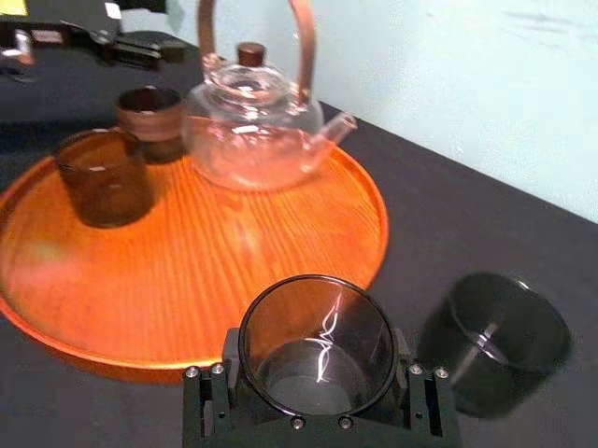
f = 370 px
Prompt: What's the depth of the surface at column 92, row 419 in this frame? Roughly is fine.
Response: 0.20 metres

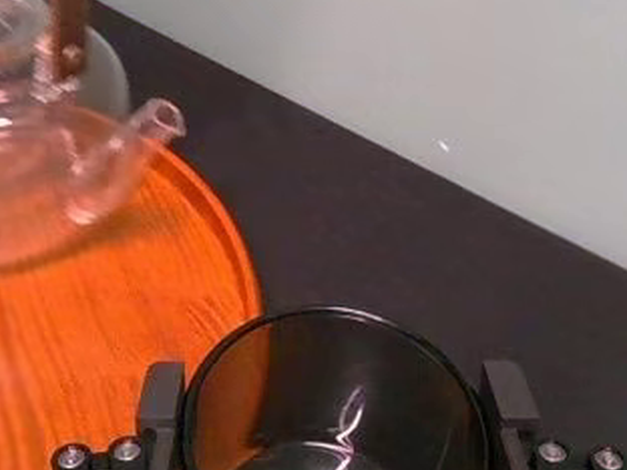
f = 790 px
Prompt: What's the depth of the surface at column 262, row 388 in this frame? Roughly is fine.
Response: 0.20 metres

